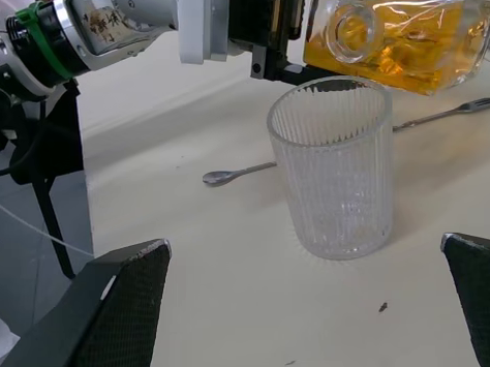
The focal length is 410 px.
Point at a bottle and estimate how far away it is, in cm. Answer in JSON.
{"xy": [417, 38], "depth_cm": 23.2}
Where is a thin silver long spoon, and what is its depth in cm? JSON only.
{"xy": [217, 178], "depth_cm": 34.3}
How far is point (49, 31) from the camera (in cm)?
30.4
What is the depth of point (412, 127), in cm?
33.9
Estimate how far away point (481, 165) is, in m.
0.294
